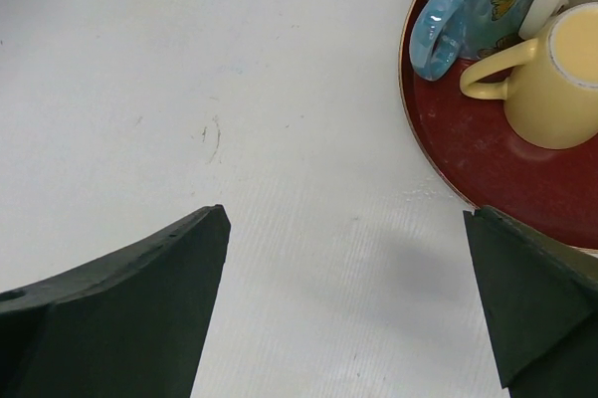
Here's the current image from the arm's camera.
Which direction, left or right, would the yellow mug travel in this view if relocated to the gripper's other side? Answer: left
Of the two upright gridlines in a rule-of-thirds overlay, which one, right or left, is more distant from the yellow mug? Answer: left
